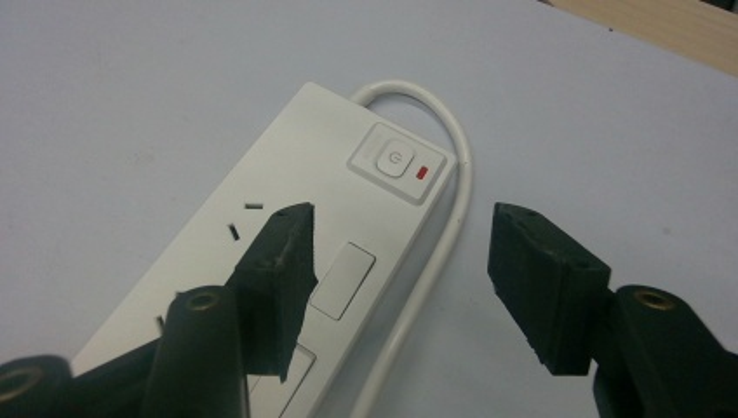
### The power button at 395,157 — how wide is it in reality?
0.5 inches

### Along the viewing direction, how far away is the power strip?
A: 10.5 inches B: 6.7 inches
B: 6.7 inches

